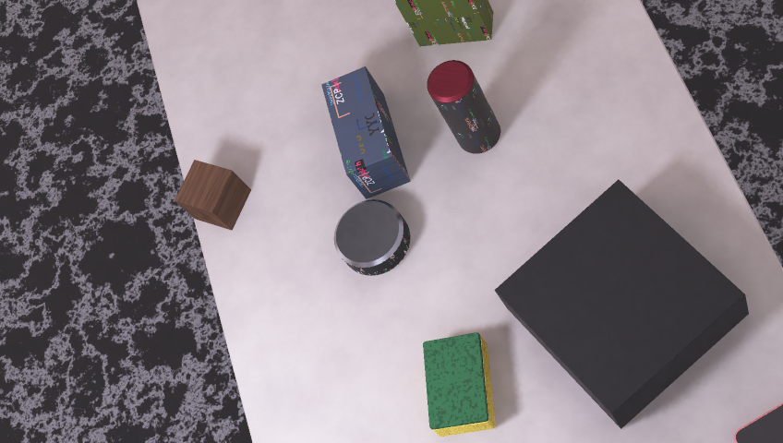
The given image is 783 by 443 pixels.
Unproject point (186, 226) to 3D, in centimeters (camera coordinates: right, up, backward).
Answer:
(-37.9, -0.9, -228.3)

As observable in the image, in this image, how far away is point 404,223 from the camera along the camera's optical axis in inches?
55.94

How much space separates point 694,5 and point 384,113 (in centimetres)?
88.0

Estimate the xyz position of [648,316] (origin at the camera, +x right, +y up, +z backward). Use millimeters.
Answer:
(260, -96, -1246)

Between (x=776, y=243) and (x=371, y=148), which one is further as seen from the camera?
(x=776, y=243)

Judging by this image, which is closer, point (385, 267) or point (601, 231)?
point (601, 231)

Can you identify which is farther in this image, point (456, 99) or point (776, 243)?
point (776, 243)

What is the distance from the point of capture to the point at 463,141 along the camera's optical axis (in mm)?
1426

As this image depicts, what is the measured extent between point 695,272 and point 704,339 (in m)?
0.067

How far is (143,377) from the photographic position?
218.3 cm

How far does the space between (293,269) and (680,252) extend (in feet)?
1.518

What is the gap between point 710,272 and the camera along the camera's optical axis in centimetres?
124.3

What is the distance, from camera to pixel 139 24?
2522 mm

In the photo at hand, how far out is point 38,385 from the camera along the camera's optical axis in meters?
2.247

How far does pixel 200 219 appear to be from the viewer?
60.27 inches

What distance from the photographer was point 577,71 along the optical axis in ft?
4.772
